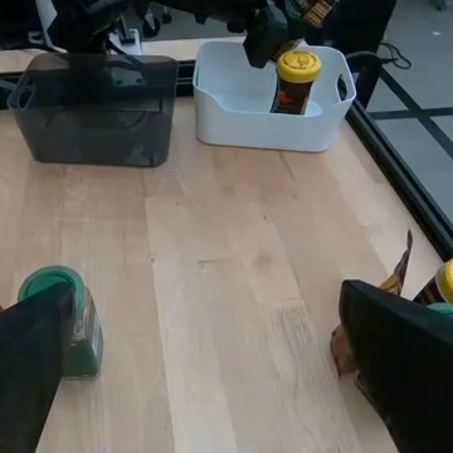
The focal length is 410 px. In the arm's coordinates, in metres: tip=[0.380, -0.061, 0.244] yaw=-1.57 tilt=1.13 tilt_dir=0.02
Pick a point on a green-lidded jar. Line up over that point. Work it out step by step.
Green-lidded jar: pixel (83, 363)
Spot straight below the gripper: below the image
Offset right in the image ≈ -0.083 m
Offset up in the image ≈ 0.082 m
Image right, in the arm's axes = (cos(yaw), sin(yaw)) = (cos(-1.57), sin(-1.57)) = (0.001, -1.000)
Image up, in the arm's axes = (-sin(yaw), cos(yaw)) = (1.000, 0.001)
Move = offset right * image right + offset up * image up = -0.083 * (0.001, -1.000) + 0.082 * (1.000, 0.001) = (0.082, 0.083) m
Goal = tip + move = (0.380, -0.061) + (0.082, 0.083) = (0.462, 0.022) m
Length of the move = sqrt(0.082^2 + 0.083^2) = 0.117 m
Lined up already (within 0.02 m)? 0.117 >= 0.02, so no
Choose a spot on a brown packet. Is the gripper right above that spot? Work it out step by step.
Brown packet: pixel (397, 276)
Spot straight below the gripper: below the image
Offset right in the image ≈ 0.157 m
Offset up in the image ≈ 0.125 m
Image right, in the arm's axes = (cos(yaw), sin(yaw)) = (cos(-1.57), sin(-1.57)) = (0.001, -1.000)
Image up, in the arm's axes = (-sin(yaw), cos(yaw)) = (1.000, 0.001)
Move = offset right * image right + offset up * image up = 0.157 * (0.001, -1.000) + 0.125 * (1.000, 0.001) = (0.125, -0.157) m
Goal = tip + move = (0.380, -0.061) + (0.125, -0.157) = (0.505, -0.218) m
Length of the move = sqrt(0.125^2 + (-0.157)^2) = 0.201 m
Lined up (within 0.02 m)? 0.201 >= 0.02, so no
